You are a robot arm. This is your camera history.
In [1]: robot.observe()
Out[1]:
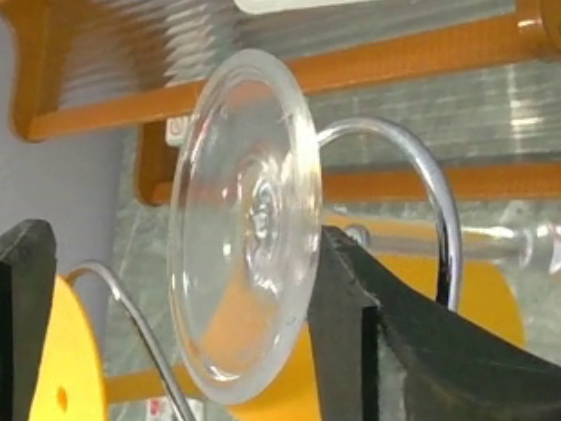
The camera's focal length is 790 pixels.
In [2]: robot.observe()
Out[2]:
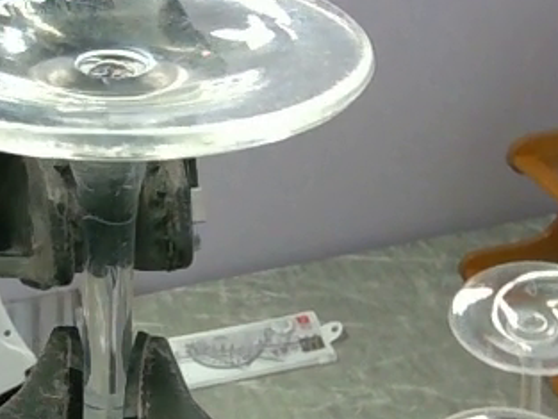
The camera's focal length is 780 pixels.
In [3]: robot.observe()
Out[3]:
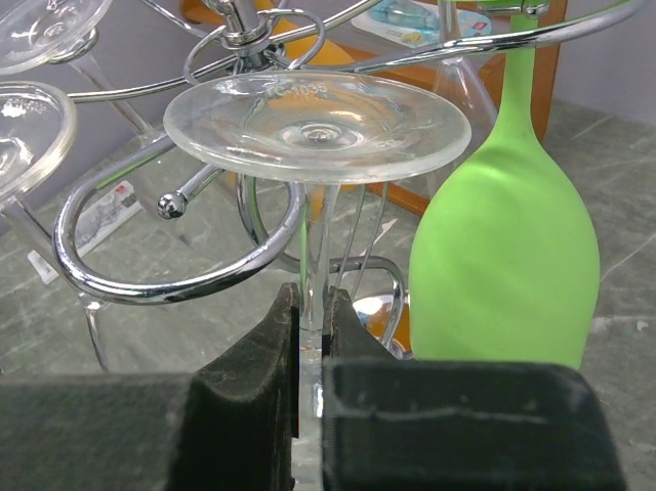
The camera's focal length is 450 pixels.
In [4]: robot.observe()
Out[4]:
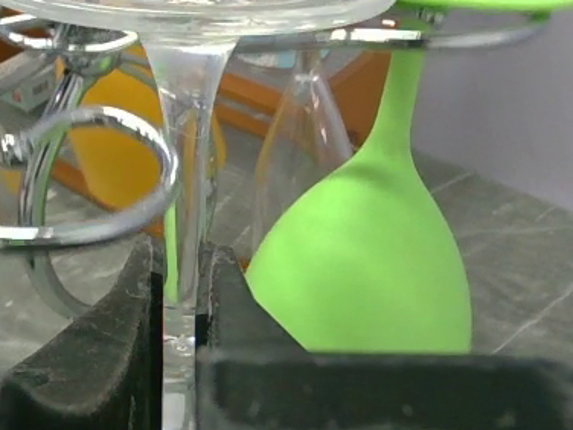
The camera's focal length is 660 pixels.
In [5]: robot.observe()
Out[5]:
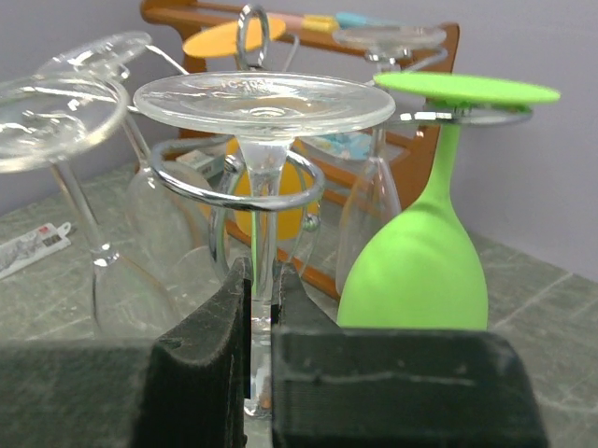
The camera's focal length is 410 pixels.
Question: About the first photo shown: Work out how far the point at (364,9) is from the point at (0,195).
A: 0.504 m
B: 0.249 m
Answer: A: 0.504 m

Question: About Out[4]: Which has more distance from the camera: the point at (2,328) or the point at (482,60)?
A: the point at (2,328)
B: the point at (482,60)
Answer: B: the point at (482,60)

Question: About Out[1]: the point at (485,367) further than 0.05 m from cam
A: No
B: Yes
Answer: B: Yes

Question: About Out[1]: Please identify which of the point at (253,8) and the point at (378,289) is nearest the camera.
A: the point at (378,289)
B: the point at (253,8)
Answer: A: the point at (378,289)

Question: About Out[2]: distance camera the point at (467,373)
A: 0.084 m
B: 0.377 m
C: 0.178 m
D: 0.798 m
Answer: D: 0.798 m

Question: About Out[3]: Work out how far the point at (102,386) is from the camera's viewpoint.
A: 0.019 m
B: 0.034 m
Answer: B: 0.034 m

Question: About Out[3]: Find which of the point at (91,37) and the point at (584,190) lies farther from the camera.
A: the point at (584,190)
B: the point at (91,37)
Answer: A: the point at (584,190)

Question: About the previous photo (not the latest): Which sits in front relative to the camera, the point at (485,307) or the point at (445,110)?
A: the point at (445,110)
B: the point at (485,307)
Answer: B: the point at (485,307)

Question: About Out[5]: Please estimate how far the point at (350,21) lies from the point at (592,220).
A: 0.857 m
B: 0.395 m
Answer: B: 0.395 m

